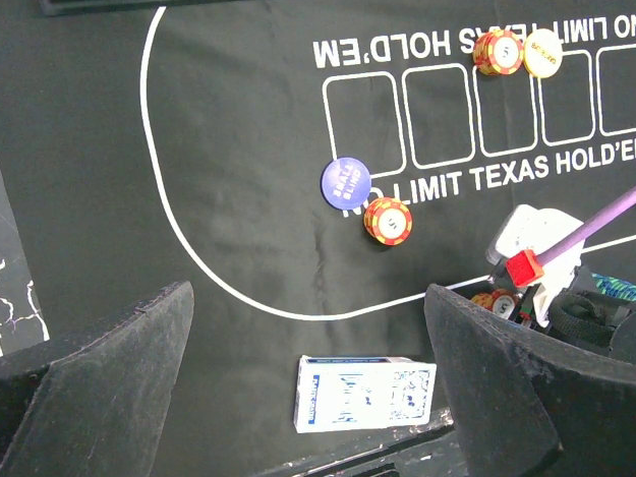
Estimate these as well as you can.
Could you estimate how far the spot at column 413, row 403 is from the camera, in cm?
39.3 cm.
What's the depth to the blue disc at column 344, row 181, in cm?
36.6 cm.
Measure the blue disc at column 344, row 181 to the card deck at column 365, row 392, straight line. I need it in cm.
19.9 cm.
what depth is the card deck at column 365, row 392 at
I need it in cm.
37.6 cm.
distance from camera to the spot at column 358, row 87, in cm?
36.4 cm.
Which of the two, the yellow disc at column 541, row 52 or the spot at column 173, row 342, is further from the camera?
The yellow disc at column 541, row 52.
